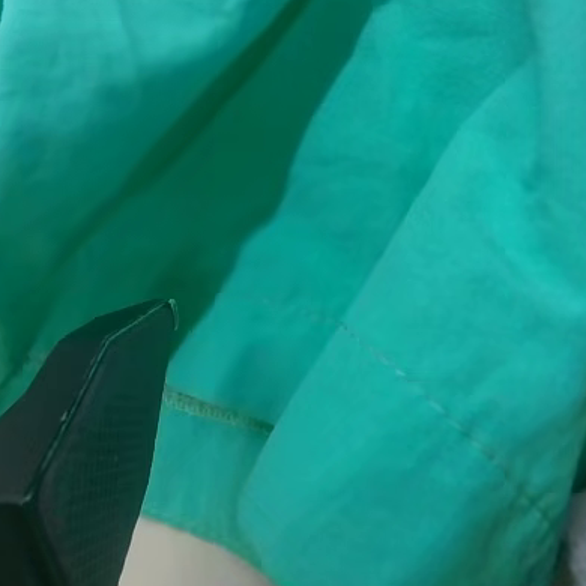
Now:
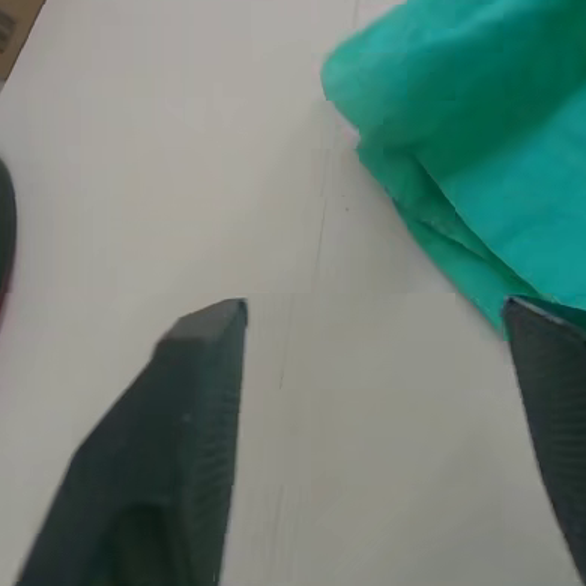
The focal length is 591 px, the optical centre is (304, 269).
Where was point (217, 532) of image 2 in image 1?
on the gripper
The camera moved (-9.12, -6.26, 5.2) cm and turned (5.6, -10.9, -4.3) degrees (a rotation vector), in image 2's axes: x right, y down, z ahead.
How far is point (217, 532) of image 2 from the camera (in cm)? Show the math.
Same point in image 1: it moves with the camera, so can't triangulate
Depth by eye ≈ 7.0 cm
